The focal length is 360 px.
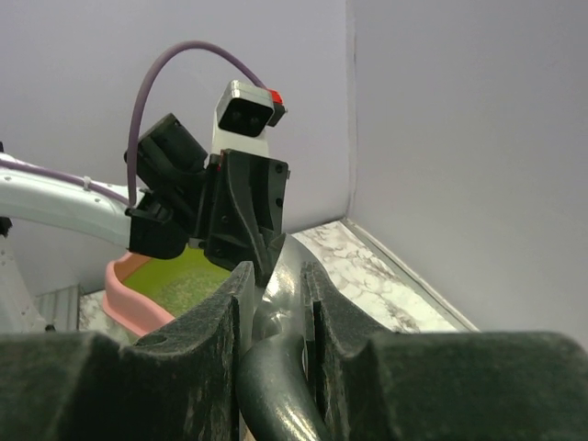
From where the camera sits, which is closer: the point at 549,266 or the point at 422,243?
the point at 549,266

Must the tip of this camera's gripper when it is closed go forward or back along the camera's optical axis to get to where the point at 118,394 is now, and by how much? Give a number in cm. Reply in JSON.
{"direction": "back", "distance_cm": 11.7}

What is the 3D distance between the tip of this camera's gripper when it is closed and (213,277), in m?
0.752

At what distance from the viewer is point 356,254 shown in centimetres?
94.7

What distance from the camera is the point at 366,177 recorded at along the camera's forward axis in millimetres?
982

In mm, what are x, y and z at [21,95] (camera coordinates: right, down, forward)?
(-490, -227, 639)

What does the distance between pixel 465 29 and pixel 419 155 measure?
251 mm

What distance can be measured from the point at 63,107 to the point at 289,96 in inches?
18.47

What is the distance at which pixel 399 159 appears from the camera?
0.831 m

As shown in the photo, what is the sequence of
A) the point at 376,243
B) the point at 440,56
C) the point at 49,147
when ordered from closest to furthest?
the point at 440,56
the point at 49,147
the point at 376,243

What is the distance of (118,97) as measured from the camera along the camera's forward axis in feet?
2.319

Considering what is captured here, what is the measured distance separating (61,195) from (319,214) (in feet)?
2.495

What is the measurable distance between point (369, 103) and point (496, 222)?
1.365 feet

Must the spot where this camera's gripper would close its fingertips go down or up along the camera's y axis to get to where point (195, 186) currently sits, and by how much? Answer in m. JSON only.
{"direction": "up", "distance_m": 0.055}

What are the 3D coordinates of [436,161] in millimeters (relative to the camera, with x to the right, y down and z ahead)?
(284, -123, 726)

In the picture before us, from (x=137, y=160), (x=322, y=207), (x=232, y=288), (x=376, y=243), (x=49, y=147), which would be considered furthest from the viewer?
(x=322, y=207)

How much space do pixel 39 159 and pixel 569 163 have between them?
907 millimetres

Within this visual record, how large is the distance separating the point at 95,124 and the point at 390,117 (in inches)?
24.60

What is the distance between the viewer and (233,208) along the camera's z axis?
0.303 m

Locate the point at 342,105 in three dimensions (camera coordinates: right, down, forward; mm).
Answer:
(120, -301, 932)

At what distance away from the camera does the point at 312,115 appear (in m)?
0.910

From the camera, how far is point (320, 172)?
1005 millimetres

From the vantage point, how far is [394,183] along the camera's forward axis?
87.2 centimetres

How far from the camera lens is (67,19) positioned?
2.016 ft

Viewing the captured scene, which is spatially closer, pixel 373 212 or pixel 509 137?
pixel 509 137

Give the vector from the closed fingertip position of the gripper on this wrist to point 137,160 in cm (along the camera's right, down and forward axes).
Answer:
(-15.4, -8.1, 21.6)

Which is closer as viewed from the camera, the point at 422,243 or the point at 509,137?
the point at 509,137
